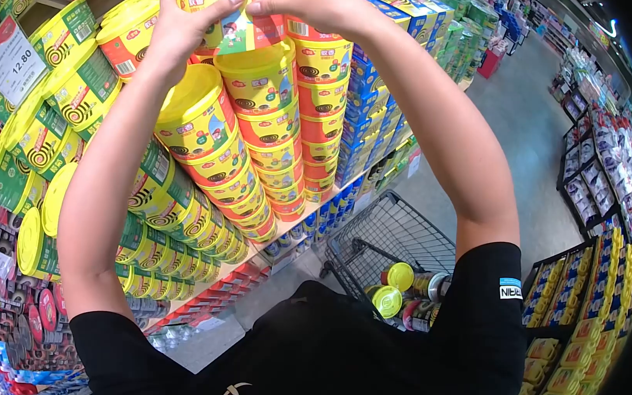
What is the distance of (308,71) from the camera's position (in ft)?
1.33

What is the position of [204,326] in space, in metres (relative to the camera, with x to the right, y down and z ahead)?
(-0.585, 0.708, 1.054)

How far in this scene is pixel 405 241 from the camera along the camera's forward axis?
3.519 feet

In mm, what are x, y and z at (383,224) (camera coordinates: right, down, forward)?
(331, 133, 1128)

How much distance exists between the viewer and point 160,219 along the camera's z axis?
38.5 centimetres

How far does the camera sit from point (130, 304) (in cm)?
51.4

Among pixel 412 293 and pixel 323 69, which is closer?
pixel 323 69

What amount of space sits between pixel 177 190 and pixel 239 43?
0.28m

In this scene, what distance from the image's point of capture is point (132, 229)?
14.33 inches

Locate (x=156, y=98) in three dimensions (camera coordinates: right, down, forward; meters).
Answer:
(-0.163, -0.104, 0.192)

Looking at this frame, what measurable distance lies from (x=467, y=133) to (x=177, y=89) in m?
0.38

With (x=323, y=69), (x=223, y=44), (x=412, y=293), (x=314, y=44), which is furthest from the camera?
(x=412, y=293)

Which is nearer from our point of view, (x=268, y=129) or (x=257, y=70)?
(x=257, y=70)

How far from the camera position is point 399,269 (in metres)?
1.02

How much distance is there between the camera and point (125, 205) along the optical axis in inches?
8.14

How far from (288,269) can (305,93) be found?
4.101ft

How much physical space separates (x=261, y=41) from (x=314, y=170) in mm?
533

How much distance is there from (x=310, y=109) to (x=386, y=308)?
79.5 centimetres

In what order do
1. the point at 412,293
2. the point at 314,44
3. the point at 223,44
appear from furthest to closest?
the point at 412,293 → the point at 314,44 → the point at 223,44

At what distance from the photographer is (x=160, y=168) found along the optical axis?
324 millimetres

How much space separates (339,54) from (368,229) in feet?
3.01

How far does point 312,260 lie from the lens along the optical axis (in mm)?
1556

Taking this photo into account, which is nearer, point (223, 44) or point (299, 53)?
point (223, 44)
